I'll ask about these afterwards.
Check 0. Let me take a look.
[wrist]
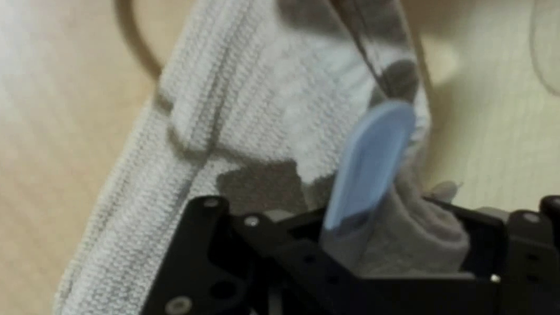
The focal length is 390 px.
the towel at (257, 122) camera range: 15.8 cm.
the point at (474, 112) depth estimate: 18.4 cm.
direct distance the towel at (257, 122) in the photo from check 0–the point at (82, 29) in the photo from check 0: 6.8 cm.
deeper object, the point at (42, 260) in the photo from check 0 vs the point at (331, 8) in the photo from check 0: The point at (42, 260) in the photo from check 0.
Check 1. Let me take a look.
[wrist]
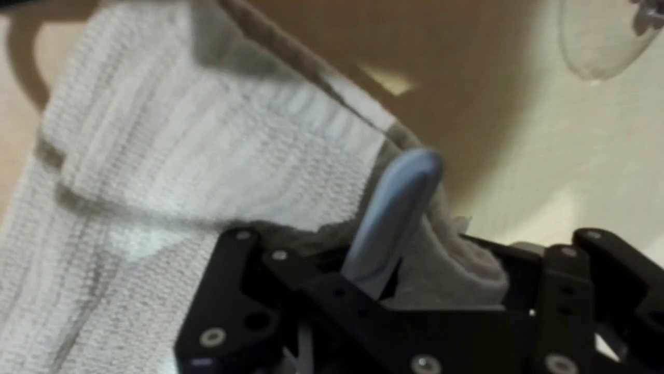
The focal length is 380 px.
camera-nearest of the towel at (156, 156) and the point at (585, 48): The towel at (156, 156).
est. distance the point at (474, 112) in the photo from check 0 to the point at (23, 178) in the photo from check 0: 19.5 cm.
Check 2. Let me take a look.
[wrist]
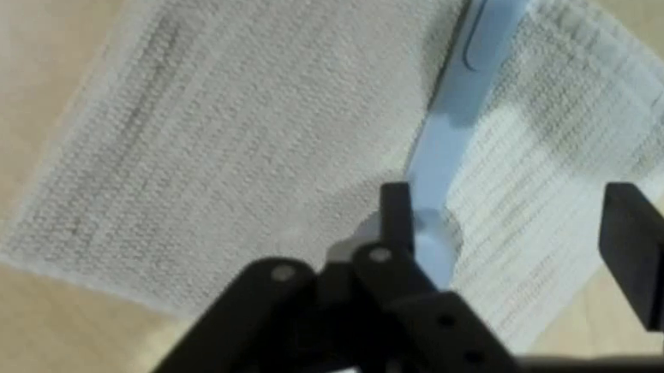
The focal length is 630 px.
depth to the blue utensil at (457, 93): 22.5 cm.
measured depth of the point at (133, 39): 21.0 cm.
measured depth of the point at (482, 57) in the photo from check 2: 22.0 cm.
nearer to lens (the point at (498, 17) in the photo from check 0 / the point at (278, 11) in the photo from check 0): The point at (278, 11) in the photo from check 0.
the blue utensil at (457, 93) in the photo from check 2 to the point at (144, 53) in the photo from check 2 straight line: 10.8 cm.
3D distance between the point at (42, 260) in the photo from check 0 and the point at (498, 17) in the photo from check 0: 22.0 cm.
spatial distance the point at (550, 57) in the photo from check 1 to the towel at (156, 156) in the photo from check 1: 18.1 cm.
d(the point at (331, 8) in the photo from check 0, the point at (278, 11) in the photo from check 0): 1.9 cm.
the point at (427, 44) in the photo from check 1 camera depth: 15.2 cm.
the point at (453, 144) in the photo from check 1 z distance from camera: 18.0 cm.
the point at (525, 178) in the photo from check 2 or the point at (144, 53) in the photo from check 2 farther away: The point at (525, 178) in the photo from check 2.
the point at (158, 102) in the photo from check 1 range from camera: 11.5 cm.
